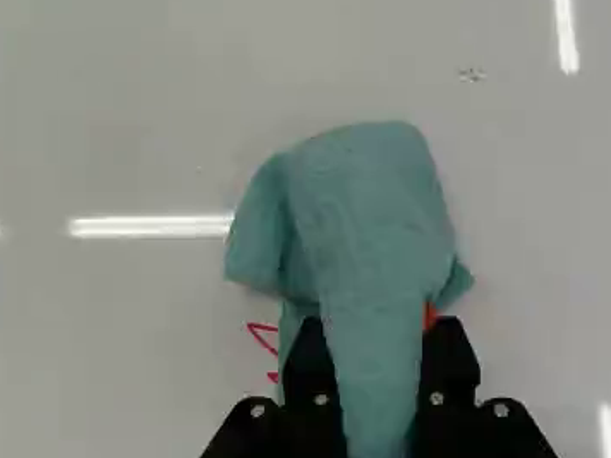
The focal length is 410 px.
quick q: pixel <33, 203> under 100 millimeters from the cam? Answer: No.
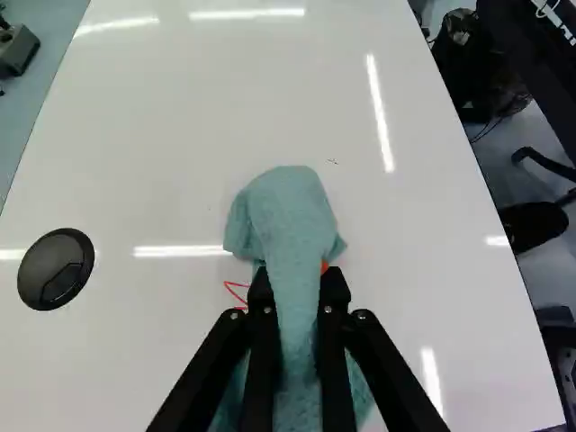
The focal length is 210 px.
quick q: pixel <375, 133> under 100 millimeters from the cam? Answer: No.
